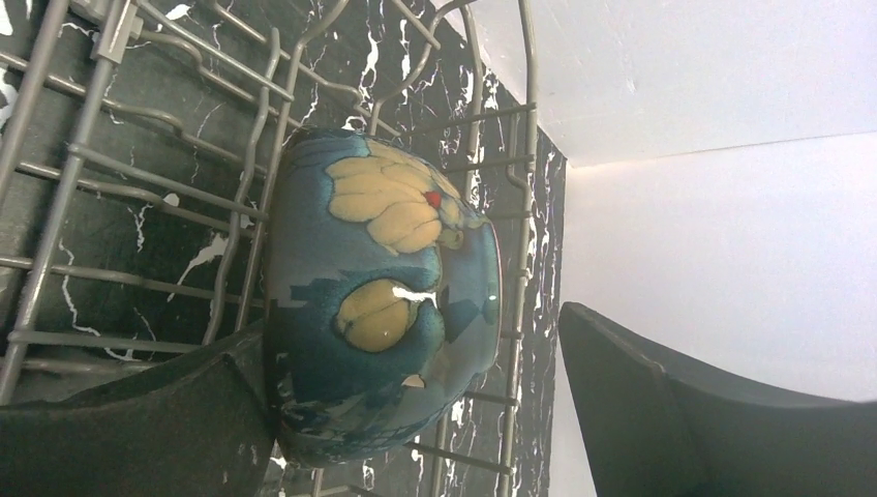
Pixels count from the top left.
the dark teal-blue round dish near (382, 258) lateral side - Left.
